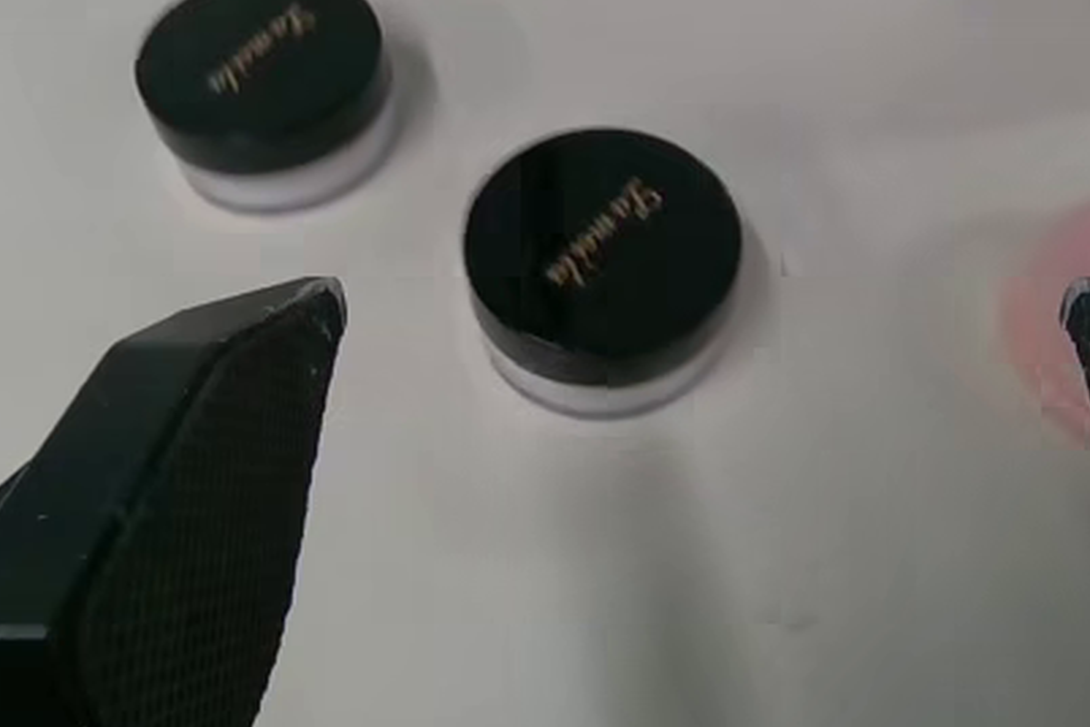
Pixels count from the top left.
Operator: I'm curious how wide the compacts is.
(a) 10.0 centimeters
(b) 2.9 centimeters
(c) 5.4 centimeters
(d) 1.6 centimeters
Robot: (c)
Operator: Depth to the compacts, please.
(a) 7.4 centimeters
(b) 10.5 centimeters
(c) 20.9 centimeters
(d) 14.8 centimeters
Robot: (c)
